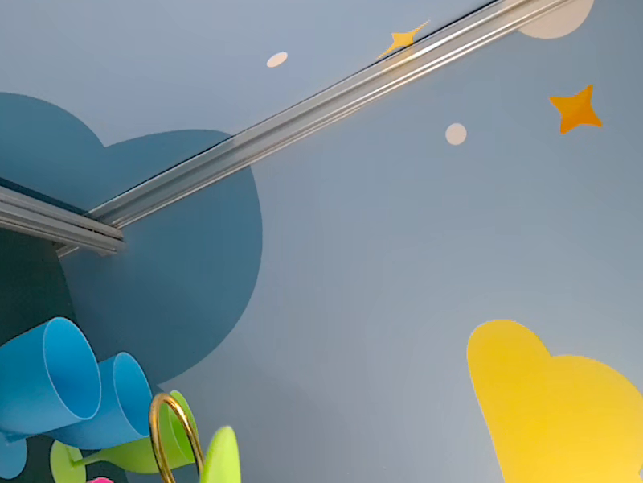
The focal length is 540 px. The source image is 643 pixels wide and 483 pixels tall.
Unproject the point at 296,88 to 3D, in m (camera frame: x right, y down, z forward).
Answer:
(-0.040, -0.176, 0.747)

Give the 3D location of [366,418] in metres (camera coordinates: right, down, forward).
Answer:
(0.060, 0.235, 0.778)

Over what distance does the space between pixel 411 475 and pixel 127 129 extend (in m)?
0.569

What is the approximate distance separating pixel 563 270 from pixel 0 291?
70.2 centimetres

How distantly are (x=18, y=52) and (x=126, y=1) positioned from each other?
9.5 cm

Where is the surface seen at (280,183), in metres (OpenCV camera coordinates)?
(-0.064, -0.071, 0.810)

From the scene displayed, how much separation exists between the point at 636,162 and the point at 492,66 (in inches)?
7.73

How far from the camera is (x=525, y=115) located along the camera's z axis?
800 millimetres

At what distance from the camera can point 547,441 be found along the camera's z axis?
0.766 meters

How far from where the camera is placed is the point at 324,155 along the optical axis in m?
0.809

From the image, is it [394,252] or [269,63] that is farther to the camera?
[394,252]

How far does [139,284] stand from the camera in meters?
0.811

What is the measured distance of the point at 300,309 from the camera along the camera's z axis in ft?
2.608

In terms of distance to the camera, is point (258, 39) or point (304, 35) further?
point (304, 35)

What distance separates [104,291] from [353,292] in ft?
1.256

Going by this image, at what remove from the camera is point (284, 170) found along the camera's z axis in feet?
2.663

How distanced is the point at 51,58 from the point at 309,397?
537 millimetres

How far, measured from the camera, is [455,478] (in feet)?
2.515

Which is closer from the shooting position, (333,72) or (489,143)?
(333,72)

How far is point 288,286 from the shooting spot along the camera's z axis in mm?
799

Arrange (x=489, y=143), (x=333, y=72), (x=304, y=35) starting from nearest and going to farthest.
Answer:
(x=304, y=35) < (x=333, y=72) < (x=489, y=143)

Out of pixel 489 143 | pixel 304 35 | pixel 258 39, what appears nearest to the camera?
pixel 258 39

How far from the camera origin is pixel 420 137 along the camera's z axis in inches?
31.66
